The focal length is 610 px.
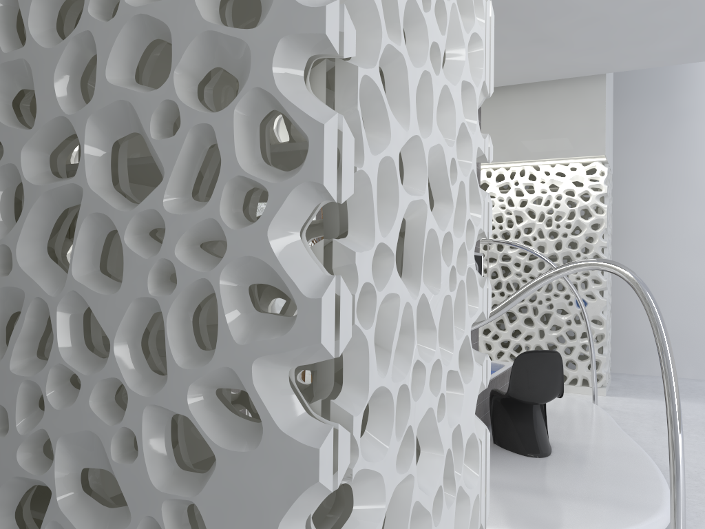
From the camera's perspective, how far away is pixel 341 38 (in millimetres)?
1179

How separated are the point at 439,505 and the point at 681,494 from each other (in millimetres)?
1523

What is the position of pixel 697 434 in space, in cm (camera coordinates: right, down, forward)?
(345, 170, 611)

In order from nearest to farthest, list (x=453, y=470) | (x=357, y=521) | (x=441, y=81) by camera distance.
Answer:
(x=357, y=521) → (x=441, y=81) → (x=453, y=470)

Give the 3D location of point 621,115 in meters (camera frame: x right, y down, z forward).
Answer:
(4.44, -2.46, 10.08)

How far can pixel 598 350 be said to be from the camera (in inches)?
328

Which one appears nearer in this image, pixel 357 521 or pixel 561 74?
pixel 357 521

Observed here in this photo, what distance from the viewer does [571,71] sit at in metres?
7.27

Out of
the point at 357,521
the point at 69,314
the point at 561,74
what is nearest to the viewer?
the point at 357,521

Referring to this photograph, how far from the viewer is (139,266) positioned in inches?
48.6

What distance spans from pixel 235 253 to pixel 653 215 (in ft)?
33.2

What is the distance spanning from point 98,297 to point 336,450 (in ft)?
1.93

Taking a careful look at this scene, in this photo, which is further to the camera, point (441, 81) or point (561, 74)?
point (561, 74)

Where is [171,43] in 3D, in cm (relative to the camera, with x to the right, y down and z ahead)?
(-38, -46, 127)

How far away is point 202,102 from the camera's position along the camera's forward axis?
4.35ft

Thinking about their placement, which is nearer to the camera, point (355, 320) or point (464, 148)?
point (355, 320)

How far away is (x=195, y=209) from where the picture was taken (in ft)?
3.91

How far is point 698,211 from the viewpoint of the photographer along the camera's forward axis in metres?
9.56

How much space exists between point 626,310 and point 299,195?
10.0 meters

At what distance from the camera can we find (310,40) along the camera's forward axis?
109 centimetres

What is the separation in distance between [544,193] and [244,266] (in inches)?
335

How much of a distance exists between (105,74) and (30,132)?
0.83ft

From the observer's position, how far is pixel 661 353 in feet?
8.81
